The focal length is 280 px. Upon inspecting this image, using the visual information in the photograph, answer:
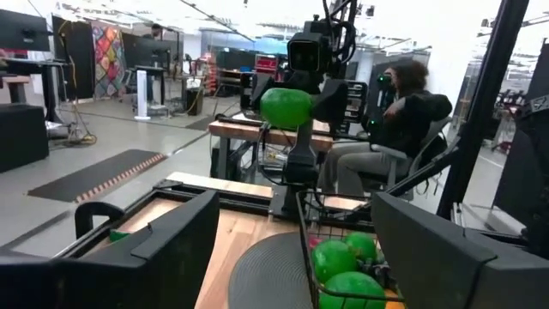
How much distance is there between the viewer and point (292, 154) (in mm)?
665

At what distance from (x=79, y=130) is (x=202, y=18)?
2.911 m

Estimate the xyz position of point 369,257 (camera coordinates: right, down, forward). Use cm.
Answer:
(16.8, 18.1, 50.0)

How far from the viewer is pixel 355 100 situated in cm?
41.5

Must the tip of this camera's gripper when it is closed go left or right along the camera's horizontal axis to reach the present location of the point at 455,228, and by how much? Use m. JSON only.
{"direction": "right", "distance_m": 0.039}

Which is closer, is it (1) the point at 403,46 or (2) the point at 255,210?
(2) the point at 255,210

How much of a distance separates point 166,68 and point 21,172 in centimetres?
321.5

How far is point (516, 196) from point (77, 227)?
3.495 meters

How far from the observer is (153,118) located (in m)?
5.486

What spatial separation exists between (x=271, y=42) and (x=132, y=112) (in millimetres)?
3140

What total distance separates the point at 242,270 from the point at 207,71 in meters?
5.477

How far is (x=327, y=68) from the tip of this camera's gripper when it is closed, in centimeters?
37.2

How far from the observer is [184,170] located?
10.596ft

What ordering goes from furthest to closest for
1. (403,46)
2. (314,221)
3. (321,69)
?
1. (403,46)
2. (314,221)
3. (321,69)

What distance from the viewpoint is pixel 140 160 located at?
336.8 cm

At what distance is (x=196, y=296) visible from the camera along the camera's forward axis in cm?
8.5

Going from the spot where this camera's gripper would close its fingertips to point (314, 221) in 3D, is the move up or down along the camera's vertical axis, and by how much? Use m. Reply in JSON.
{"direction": "down", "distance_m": 0.140}

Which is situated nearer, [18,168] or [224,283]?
[224,283]

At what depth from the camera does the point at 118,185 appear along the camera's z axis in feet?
8.750

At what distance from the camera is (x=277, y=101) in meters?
0.371

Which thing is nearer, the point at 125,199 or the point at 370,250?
the point at 370,250

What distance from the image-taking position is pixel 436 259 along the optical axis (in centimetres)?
7.2

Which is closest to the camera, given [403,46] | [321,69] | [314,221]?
[321,69]

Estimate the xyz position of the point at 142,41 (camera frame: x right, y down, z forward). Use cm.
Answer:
(-247.3, -213.4, 510.5)

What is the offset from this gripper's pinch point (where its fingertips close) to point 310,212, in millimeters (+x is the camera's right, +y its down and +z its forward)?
(77, 122, 595)

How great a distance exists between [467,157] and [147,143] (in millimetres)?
4137

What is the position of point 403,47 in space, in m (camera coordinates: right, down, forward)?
(2.212, -1.898, 4.794)
